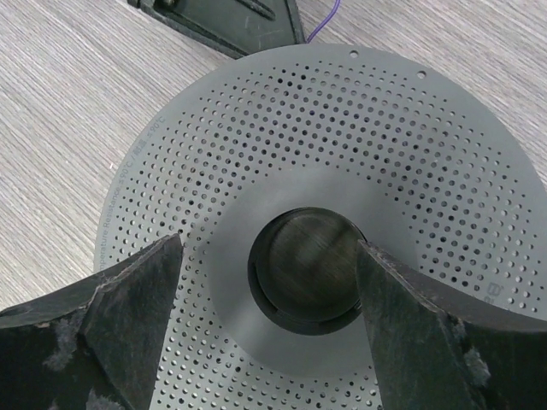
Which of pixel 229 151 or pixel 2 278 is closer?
pixel 229 151

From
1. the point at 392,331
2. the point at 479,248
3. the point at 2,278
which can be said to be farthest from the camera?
the point at 2,278

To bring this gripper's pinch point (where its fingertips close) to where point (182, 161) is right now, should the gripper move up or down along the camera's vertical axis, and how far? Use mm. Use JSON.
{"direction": "up", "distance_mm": 37}

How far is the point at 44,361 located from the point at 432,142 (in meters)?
0.148

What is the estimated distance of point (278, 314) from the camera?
15.8 centimetres

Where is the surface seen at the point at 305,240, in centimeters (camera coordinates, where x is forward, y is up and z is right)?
(15.9, -1.5, 1.4)

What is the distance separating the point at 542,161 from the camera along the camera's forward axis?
0.683ft

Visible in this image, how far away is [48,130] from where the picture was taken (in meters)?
0.252

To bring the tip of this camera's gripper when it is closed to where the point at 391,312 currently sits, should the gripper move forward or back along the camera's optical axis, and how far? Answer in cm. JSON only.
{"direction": "back", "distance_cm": 4.4}

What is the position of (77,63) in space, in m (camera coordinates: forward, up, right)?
(0.252, 0.097, -0.135)

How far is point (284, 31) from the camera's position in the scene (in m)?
0.169

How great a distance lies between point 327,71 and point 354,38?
8.5 centimetres

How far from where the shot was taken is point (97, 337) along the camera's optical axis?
8.1 cm

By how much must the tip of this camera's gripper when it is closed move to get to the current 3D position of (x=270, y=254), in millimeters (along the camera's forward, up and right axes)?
(12, -4, 2)

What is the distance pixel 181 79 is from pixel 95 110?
63 mm

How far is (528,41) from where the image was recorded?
0.213 meters

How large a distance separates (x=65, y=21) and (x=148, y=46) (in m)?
0.066

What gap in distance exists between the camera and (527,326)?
2.55 inches

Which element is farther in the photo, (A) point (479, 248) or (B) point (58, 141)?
(B) point (58, 141)

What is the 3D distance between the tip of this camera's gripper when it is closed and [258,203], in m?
0.020

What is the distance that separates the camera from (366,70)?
15.8cm

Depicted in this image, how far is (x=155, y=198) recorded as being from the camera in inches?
6.52

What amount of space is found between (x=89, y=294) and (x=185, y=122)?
3.84 inches

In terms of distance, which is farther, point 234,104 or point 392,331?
point 234,104

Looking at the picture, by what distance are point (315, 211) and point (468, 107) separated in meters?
0.075

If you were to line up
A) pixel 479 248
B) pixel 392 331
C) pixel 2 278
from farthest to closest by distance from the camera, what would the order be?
pixel 2 278 > pixel 479 248 > pixel 392 331

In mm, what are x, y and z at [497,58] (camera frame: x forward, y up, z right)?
(215, 86, 132)
